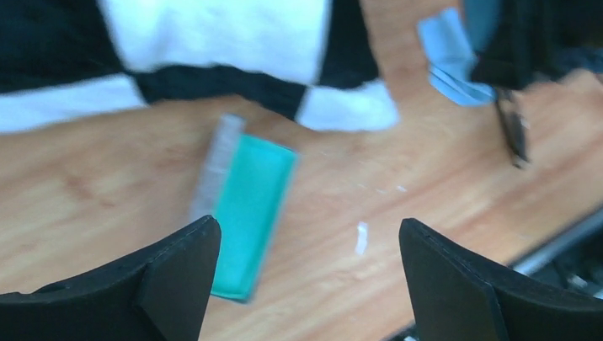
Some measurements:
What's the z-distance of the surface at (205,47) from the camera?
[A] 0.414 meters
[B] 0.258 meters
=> [B]
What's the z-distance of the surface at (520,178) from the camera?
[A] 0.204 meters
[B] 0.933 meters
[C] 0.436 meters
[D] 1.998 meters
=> [C]
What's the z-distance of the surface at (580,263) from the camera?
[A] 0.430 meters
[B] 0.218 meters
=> [A]
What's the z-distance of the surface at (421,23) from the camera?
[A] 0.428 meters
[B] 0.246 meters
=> [A]
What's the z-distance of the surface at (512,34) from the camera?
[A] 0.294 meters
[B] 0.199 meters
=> [A]
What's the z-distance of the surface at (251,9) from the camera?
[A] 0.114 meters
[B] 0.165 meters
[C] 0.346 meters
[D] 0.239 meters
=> [D]
